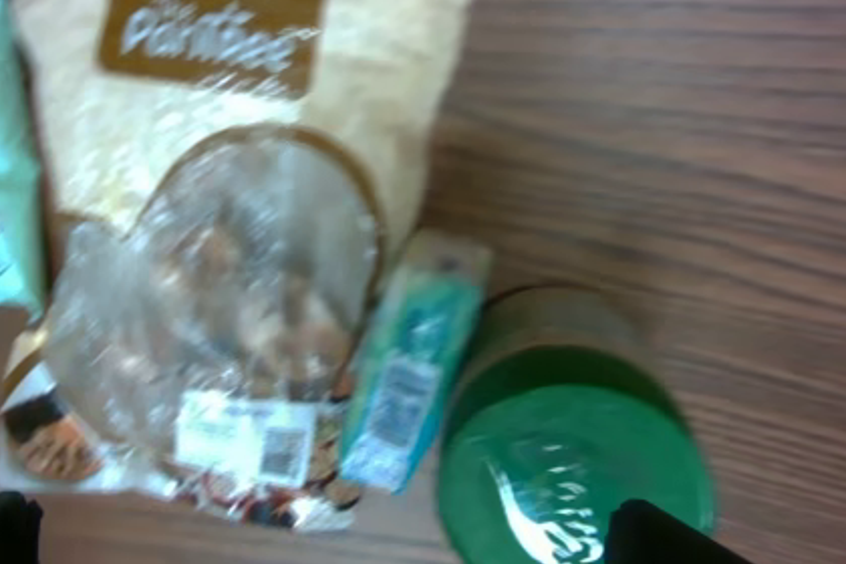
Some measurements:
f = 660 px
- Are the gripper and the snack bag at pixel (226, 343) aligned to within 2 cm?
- No
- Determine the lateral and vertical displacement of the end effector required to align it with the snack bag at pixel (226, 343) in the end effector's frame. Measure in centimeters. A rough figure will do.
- The alignment correction needed for the snack bag at pixel (226, 343) in the gripper's own frame is 4 cm to the left and 4 cm down.
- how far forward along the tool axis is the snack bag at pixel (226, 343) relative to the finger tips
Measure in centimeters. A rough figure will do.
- 13 cm in the pointing direction.
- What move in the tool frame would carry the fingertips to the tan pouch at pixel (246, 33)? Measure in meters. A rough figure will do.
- It's 0.03 m to the left, 0.06 m up and 0.15 m forward.
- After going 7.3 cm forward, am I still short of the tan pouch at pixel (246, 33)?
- Yes
